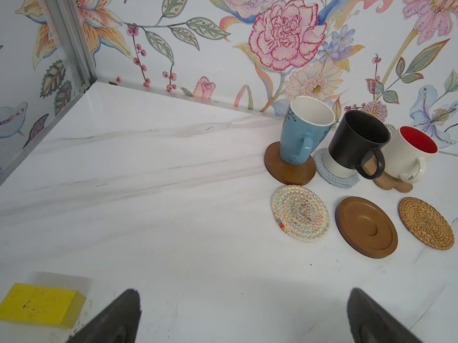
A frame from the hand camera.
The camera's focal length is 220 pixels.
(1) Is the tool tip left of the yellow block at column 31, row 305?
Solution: no
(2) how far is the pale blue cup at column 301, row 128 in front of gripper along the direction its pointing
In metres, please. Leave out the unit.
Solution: 0.292
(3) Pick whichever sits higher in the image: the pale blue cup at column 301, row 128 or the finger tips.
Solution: the pale blue cup at column 301, row 128
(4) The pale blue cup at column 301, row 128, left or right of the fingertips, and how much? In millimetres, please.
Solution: 95 to the right
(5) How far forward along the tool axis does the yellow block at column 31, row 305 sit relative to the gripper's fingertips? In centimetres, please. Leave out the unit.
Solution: 7.2
